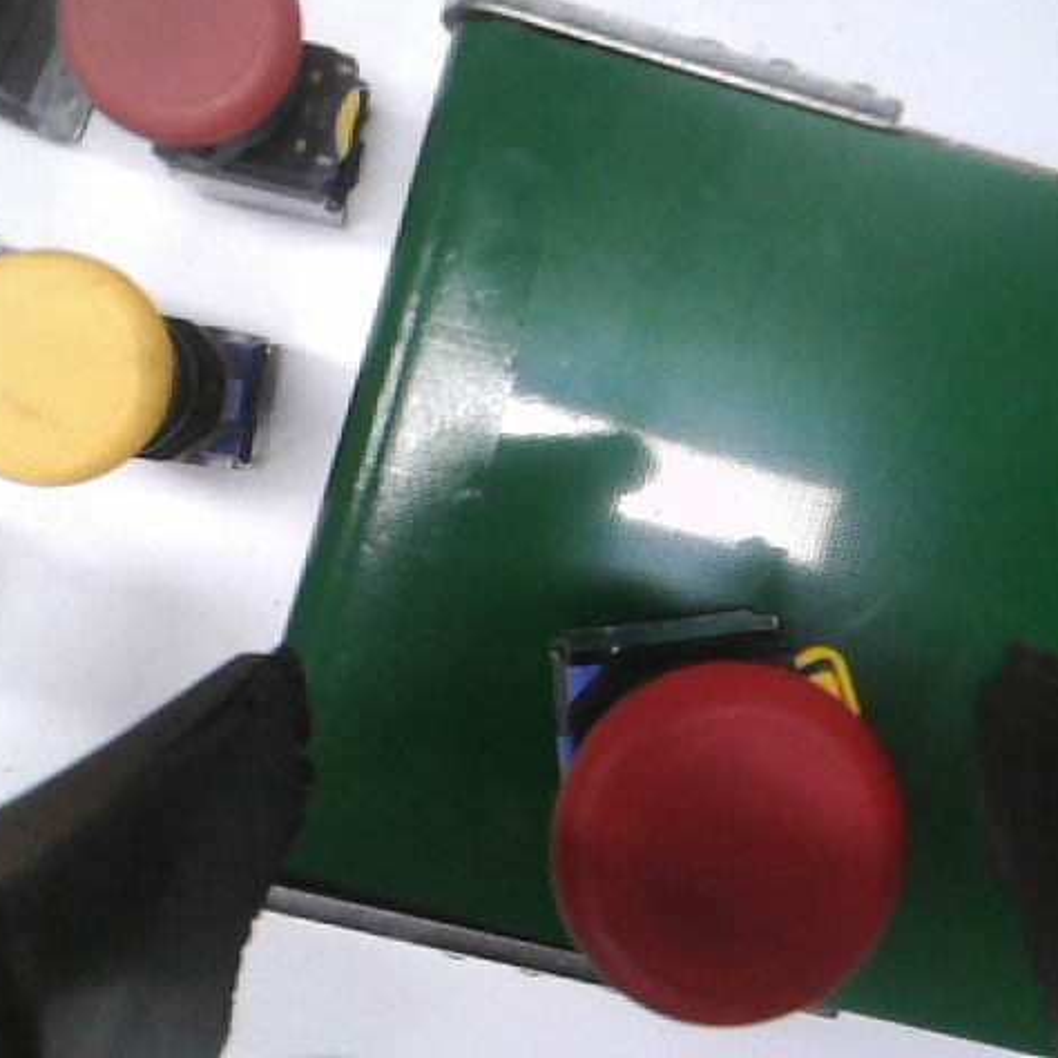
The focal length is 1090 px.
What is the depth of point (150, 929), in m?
0.083
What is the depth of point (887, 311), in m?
0.192
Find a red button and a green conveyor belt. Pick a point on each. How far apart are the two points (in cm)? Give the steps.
Red button: at (726, 835), depth: about 12.4 cm
Green conveyor belt: at (869, 411), depth: about 19.2 cm
Gap in the image plane: about 6.0 cm
Depth gap = 19.2 - 12.4 = 6.8 cm
Total distance = sqrt(gap in the image plane^2 + depth gap^2) = sqrt(6.0^2 + 6.8^2) = 9.1 cm
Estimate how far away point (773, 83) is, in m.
0.188
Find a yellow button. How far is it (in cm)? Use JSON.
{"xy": [56, 367], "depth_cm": 17.7}
